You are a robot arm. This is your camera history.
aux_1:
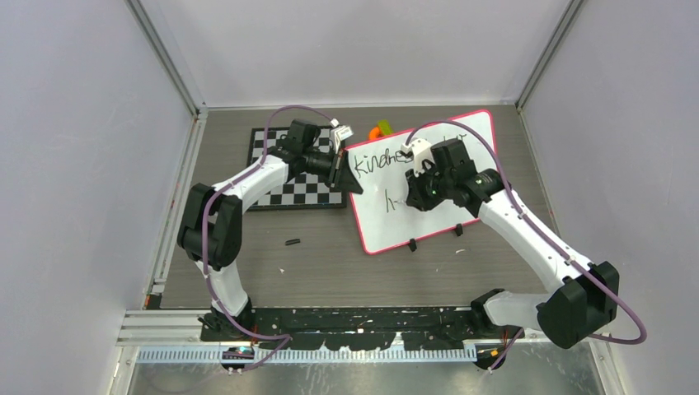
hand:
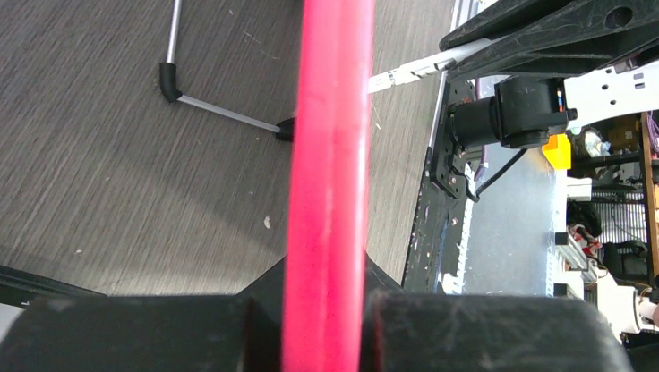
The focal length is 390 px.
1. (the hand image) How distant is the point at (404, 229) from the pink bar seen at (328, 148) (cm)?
about 41.3cm
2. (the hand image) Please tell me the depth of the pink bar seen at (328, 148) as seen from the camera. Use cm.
about 4.5cm
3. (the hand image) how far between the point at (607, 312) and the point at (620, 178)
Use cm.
about 281.6cm
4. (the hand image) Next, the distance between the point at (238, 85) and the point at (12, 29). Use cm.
about 14.0cm
